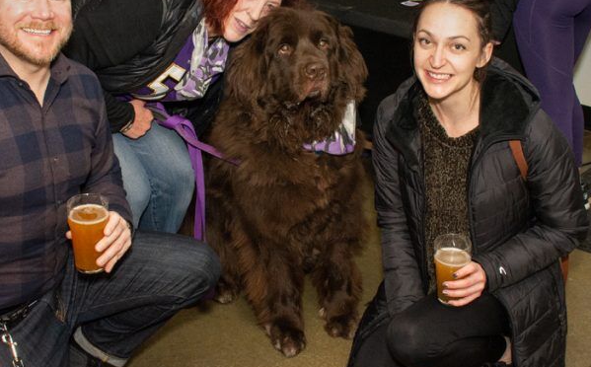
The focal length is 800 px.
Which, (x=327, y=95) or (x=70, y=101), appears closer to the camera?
(x=70, y=101)

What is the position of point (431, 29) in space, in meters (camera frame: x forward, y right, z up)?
(2.30, 0.38, 0.43)

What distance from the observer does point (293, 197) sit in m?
2.79

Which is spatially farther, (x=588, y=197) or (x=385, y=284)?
(x=588, y=197)

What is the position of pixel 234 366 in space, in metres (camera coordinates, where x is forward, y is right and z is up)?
(2.80, -0.22, -0.64)

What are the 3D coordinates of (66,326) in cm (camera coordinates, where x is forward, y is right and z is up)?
(234, -68, -42)

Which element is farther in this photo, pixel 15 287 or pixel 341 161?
pixel 341 161

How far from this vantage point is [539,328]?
2.41 m

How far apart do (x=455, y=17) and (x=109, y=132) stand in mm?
1041

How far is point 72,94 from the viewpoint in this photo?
2171 mm

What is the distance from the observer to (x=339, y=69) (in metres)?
2.78

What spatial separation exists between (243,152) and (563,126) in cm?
155

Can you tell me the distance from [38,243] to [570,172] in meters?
1.51

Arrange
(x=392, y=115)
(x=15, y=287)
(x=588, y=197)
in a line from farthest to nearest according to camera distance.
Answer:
1. (x=588, y=197)
2. (x=392, y=115)
3. (x=15, y=287)

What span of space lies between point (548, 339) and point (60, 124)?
1553 millimetres

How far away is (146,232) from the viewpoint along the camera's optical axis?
8.61ft

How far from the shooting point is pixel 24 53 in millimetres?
1984

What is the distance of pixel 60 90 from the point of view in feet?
7.03

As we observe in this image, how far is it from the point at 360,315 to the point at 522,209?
0.89 meters

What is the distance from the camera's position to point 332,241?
297cm

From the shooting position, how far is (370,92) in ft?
14.7

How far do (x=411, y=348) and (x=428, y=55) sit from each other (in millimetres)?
845

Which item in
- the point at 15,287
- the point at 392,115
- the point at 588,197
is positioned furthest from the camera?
the point at 588,197
